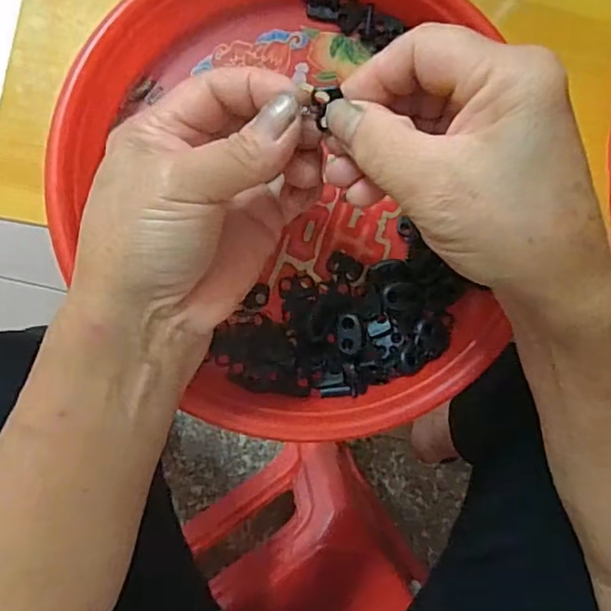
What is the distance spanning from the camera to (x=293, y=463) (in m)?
0.708

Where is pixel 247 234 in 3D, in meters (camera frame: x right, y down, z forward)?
(-0.023, -0.030, 0.247)

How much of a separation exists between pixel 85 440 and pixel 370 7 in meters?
0.243

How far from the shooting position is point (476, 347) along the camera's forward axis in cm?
29.5

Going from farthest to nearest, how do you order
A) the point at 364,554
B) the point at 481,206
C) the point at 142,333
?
the point at 364,554, the point at 142,333, the point at 481,206

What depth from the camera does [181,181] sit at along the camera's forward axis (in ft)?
0.681

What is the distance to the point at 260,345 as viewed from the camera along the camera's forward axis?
11.97 inches

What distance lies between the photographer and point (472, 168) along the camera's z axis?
7.14 inches

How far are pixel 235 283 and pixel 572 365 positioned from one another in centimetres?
13.3

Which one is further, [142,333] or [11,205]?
[11,205]

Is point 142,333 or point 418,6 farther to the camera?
point 418,6

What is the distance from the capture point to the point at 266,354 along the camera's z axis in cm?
30.4

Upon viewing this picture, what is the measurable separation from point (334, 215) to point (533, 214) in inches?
5.61

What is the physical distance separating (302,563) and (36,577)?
309mm

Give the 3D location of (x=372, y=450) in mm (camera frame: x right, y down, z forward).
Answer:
(96, 199, 842)

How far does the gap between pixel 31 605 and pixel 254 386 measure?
0.125m

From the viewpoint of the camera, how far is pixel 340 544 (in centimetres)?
53.4

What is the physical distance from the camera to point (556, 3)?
1.042 feet

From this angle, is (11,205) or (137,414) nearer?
(137,414)

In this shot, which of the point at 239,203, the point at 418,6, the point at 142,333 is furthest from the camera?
the point at 418,6

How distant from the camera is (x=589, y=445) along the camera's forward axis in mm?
253

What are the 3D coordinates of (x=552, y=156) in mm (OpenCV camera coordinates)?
(77, -46, 179)
